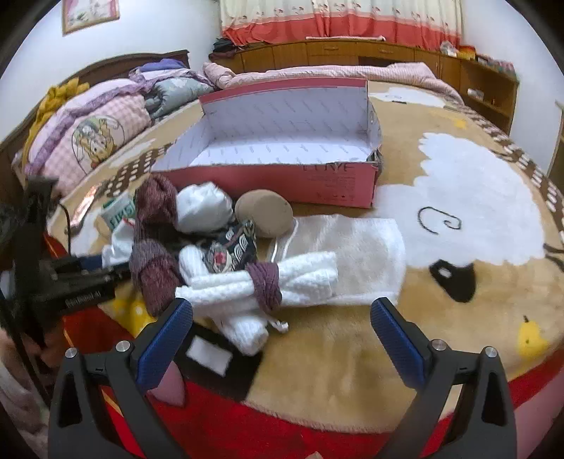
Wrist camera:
**Question:** depth of the surface at (352, 110)
(Unit: cm) A rough figure will do.
**Answer:** 26

**Question:** How far away from the viewer does the surface at (207, 351) sit? (Unit: cm) A rough figure will do.
**Answer:** 15

**Question:** How far is the surface at (384, 263) from where the picture was taken? (Unit: cm) A rough figure will do.
**Answer:** 15

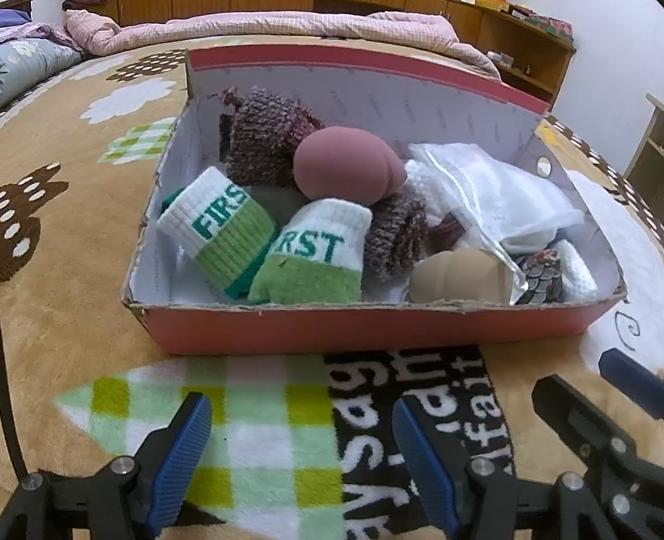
**Question:** depth of the surface at (124, 444)
(Unit: cm) A rough figure will do.
**Answer:** 11

**Question:** How far away from the viewer does the surface at (139, 374) sit? (Unit: cm) A rough figure will do.
**Answer:** 13

**Question:** How far is the surface at (386, 69) from where the picture was taken? (Unit: cm) A rough figure will do.
**Answer:** 20

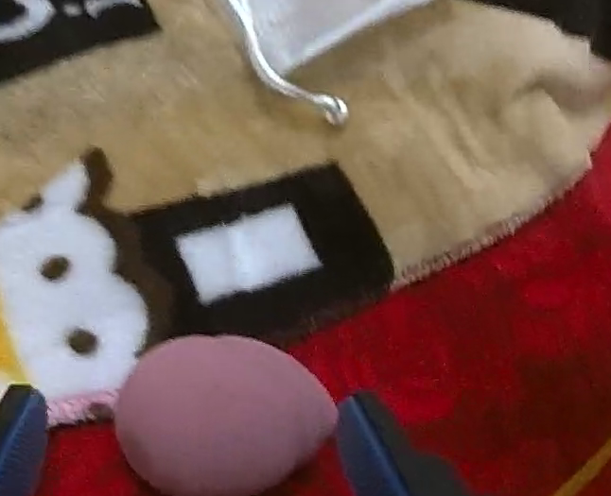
**Question:** depth of the surface at (451, 223)
(Unit: cm) A rough figure will do.
**Answer:** 19

**Question:** How far away from the viewer does the surface at (239, 51) sit? (Unit: cm) A rough figure will do.
**Answer:** 18

**Question:** How far is the surface at (187, 162) from where the picture was taken? (Unit: cm) A rough figure will do.
**Answer:** 16

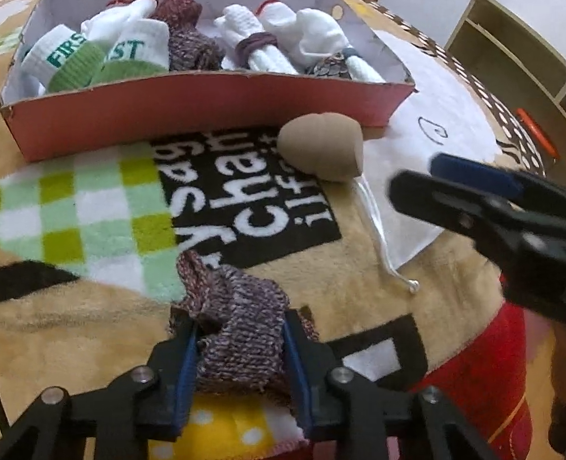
**Question:** depth of the surface at (331, 334)
(Unit: cm) A rough figure will do.
**Answer:** 15

**Question:** How far away from the viewer does the surface at (83, 61) sit? (Unit: cm) A rough figure will do.
**Answer:** 13

**Question:** How far is the surface at (408, 126) from where the picture was taken? (Unit: cm) A rough figure will do.
**Answer:** 26

